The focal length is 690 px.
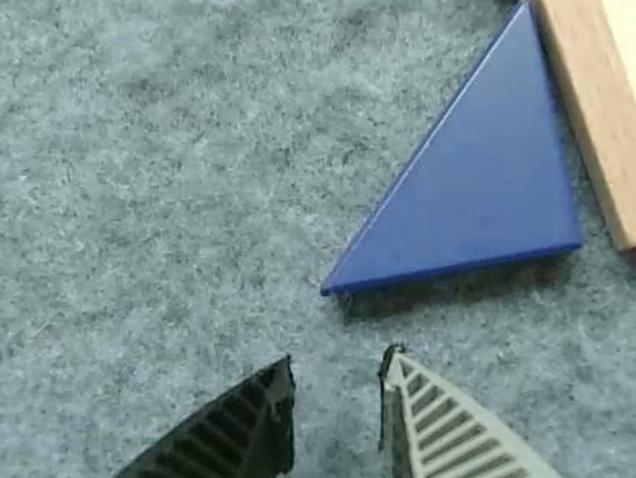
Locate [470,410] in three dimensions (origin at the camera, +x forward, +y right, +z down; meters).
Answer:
(0.098, 0.022, 0.024)

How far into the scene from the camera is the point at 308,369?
0.446 feet

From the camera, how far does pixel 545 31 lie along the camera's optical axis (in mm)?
130

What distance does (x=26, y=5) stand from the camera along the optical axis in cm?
15.6

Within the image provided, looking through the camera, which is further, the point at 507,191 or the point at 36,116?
the point at 36,116

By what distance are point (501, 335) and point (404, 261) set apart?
0.024m

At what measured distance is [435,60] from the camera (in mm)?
140

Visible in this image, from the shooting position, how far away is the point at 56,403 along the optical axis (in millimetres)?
143

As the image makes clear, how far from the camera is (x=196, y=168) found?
0.145 metres

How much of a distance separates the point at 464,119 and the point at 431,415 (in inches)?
2.22

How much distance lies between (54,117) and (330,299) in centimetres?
7.1

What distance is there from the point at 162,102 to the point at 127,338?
49 millimetres

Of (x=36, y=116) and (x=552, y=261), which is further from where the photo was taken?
(x=36, y=116)

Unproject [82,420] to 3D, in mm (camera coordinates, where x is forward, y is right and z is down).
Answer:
(142, -48, 37)

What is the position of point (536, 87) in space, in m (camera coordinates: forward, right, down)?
(0.127, 0.039, -0.027)

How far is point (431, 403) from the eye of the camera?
0.102m

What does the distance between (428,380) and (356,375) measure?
0.029 m

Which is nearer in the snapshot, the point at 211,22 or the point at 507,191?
the point at 507,191

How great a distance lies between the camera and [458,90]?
0.131 metres

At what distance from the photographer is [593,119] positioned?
0.125m

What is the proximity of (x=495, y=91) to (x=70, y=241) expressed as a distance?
0.297 feet
